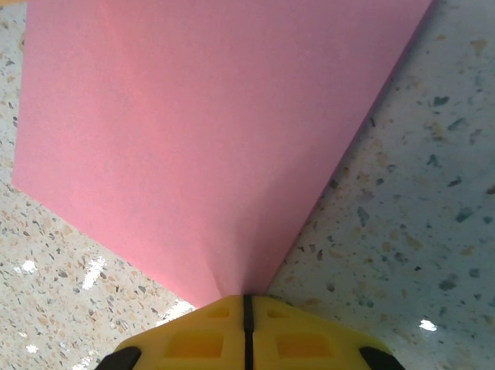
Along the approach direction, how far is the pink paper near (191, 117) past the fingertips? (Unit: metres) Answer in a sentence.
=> Depth-wise, along the approach, the pink paper lies in front of the fingers by 0.012 m.
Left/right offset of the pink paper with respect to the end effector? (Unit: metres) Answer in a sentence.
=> Centering the tool tip on the pink paper calls for a sideways translation of 0.014 m left.
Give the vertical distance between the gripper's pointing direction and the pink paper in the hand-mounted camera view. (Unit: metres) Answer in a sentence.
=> Seen from the wrist camera, the pink paper sits off the gripper axis vertically, at 0.053 m up.
